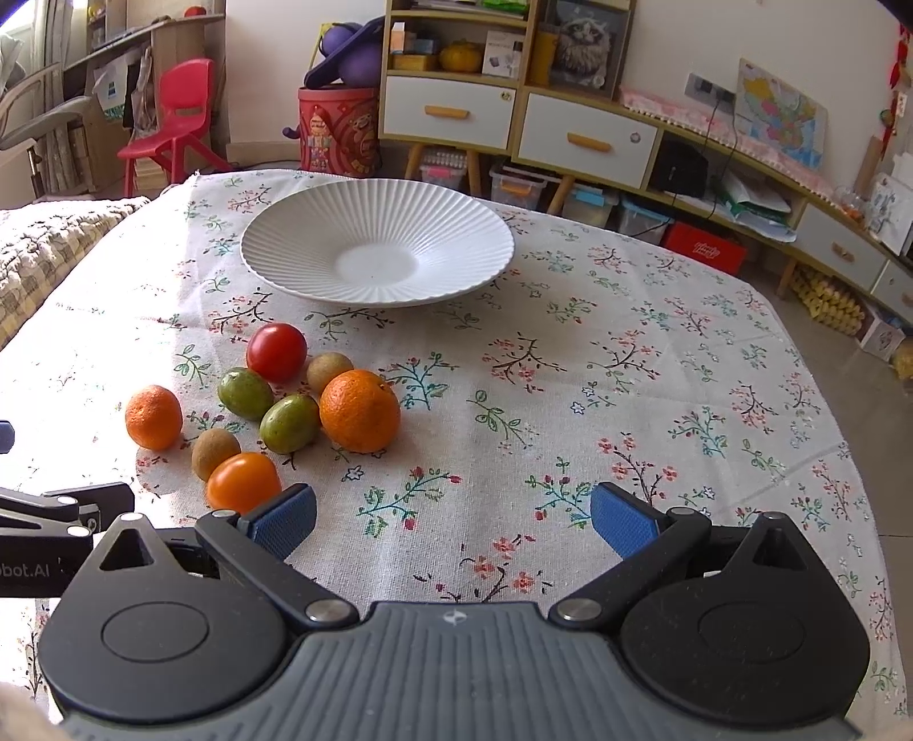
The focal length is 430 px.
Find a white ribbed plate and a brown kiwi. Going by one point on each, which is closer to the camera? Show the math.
White ribbed plate: at (286, 228), depth ≈ 32.0 cm
Brown kiwi: at (328, 371), depth ≈ 23.1 cm
Depths: 23.1 < 32.0
Answer: brown kiwi
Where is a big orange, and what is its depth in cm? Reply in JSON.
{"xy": [360, 411], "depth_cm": 20.0}
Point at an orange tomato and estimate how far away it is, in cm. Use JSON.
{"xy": [243, 482], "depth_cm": 17.0}
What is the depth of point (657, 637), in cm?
4.6
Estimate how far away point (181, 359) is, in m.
0.24
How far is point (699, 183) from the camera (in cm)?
100.2
